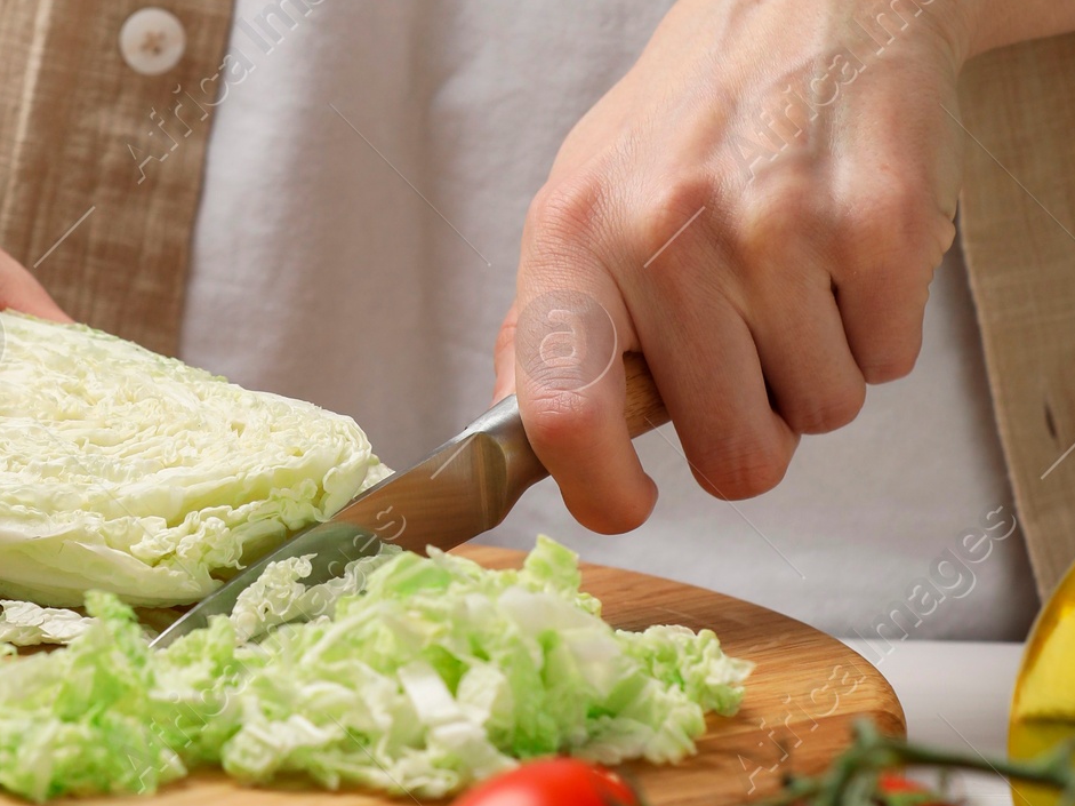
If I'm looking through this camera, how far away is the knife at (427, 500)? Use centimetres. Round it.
87 cm
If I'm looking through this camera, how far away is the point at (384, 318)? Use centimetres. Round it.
107 cm
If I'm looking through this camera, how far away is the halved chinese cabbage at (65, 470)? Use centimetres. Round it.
90 cm
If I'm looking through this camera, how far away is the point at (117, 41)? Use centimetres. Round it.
106 cm
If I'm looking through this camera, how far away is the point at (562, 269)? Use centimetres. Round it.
87 cm
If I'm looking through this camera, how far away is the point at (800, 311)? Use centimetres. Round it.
87 cm
